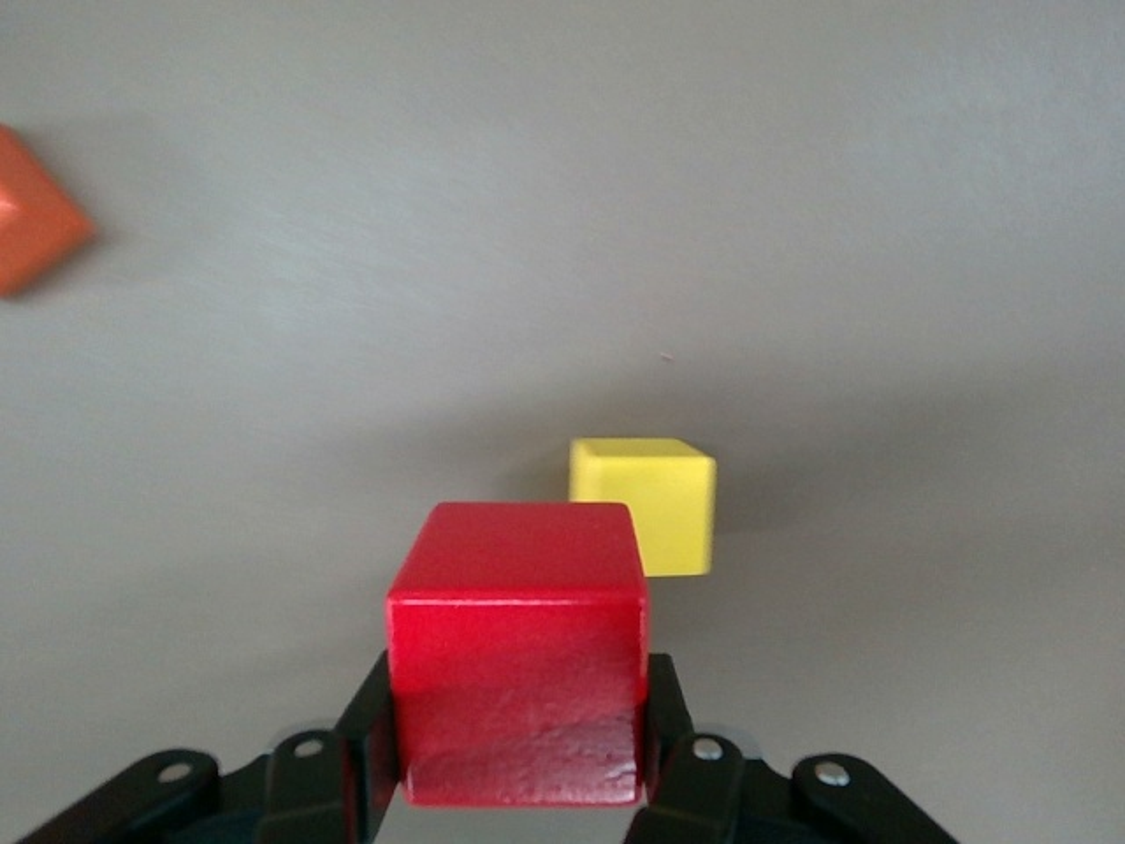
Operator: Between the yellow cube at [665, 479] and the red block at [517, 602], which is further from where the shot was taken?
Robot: The yellow cube.
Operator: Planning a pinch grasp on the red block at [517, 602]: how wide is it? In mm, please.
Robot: Around 50 millimeters.
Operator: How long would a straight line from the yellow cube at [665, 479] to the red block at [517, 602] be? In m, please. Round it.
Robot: Around 0.14 meters.
